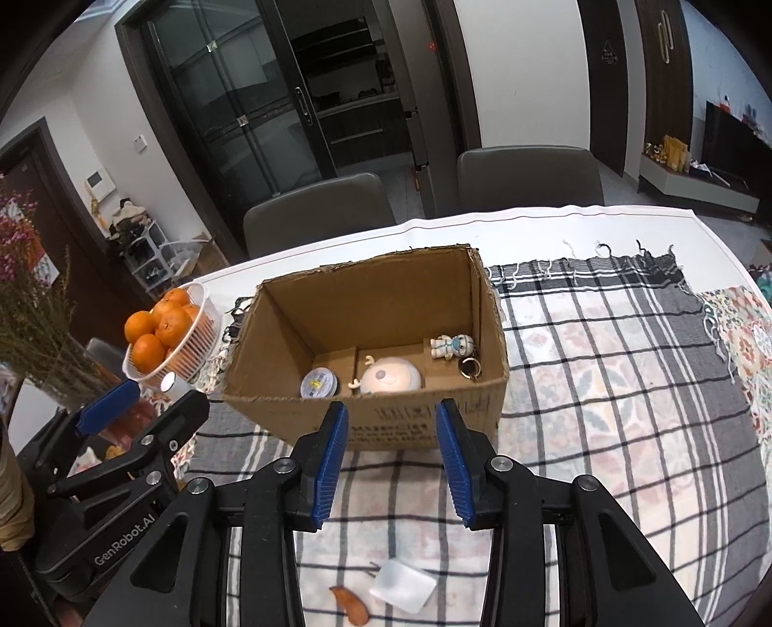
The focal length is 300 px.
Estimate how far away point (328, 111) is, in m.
2.445
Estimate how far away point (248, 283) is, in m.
0.615
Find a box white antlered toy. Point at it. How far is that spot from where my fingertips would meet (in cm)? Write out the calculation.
Where the fingertips would meet: pixel (393, 414), depth: about 12.9 cm
Box white antlered toy: pixel (391, 376), depth: about 33.0 cm
Ahead = object depth - fingertip depth = 33.0 - 12.9 = 20.1 cm
Right of the fingertips: about 0.0 cm
Down from the fingertips: about 1.3 cm
Straight-line distance = sqrt(ahead^2 + right^2 + down^2) = sqrt(20.1^2 + 0.0^2 + 1.3^2) = 20.1 cm
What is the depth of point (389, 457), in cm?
31.1
